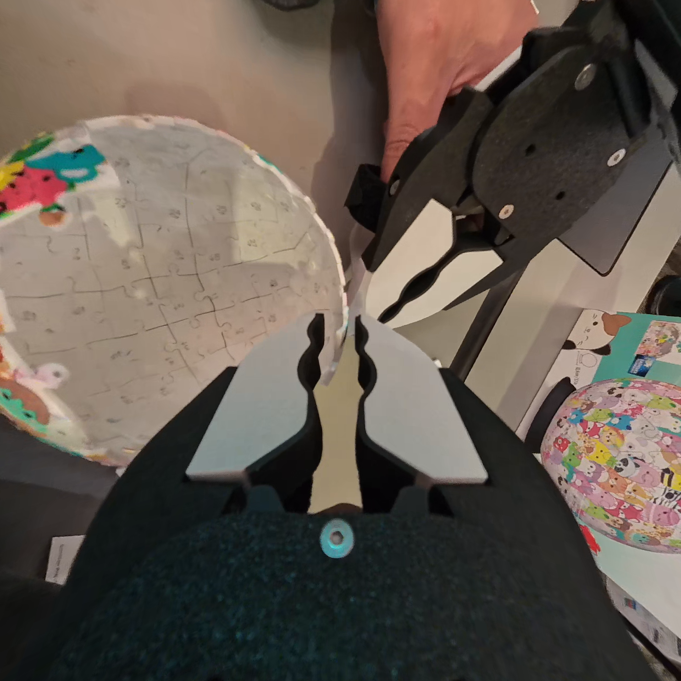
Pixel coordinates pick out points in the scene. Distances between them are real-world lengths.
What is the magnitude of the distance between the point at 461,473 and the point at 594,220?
1.039 ft

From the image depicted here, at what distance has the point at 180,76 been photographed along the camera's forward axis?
160 mm

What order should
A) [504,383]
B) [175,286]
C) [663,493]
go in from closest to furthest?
1. [175,286]
2. [663,493]
3. [504,383]

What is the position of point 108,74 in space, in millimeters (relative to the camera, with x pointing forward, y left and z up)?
(151, 123, 141)

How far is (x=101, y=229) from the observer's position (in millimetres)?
100

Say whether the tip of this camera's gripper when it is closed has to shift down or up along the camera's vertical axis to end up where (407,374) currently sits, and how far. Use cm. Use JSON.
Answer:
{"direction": "down", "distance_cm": 2.1}

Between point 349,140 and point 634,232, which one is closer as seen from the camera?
point 349,140

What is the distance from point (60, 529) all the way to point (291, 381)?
232mm

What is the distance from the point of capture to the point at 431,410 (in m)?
0.08

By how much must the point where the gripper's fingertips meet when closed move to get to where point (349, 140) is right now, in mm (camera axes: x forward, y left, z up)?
(48, -7, 124)

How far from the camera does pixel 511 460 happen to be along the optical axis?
66 millimetres

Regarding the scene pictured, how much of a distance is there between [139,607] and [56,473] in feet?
0.70

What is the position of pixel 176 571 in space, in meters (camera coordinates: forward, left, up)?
(0.045, 0.026, -0.036)

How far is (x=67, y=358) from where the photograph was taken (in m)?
0.08

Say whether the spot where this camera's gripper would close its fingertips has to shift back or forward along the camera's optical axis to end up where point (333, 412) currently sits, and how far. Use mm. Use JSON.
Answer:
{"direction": "forward", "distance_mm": 88}

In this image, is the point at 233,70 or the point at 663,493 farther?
the point at 663,493

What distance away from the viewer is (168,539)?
0.05 metres

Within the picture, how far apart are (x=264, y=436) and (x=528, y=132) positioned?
13.1 centimetres

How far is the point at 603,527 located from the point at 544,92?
27.5 centimetres

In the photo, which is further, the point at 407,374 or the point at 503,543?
the point at 407,374

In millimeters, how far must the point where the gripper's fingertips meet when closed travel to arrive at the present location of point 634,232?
330

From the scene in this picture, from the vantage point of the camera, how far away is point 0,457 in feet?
0.57

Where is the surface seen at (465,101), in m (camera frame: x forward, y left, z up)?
(0.095, -0.042, 0.079)

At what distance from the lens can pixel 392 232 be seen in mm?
124

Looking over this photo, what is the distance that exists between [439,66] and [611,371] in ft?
0.86

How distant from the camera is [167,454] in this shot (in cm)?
6.6

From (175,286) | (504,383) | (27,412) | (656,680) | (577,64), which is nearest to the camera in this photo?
(656,680)
